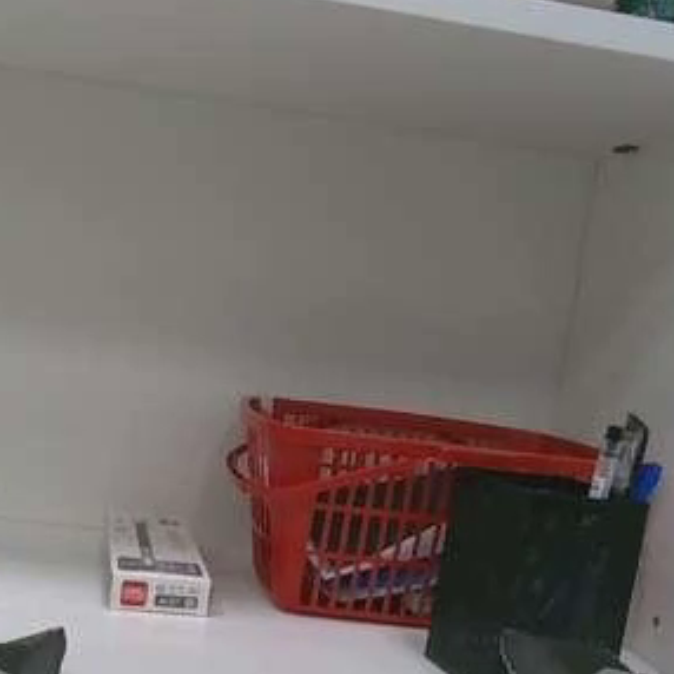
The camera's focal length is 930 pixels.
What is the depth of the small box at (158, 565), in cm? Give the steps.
Real span ≈ 5.8 cm
Edges: (109, 562), (206, 568)
Span in pixels = √((206 − 109)² + (568 − 562)²) = 97 px
Distance from the camera = focal length × real span / span in pixels = 930 × 5.8 / 97 = 55.6 cm
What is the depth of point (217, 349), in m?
0.692
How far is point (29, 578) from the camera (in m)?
0.562
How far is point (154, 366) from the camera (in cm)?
68.9
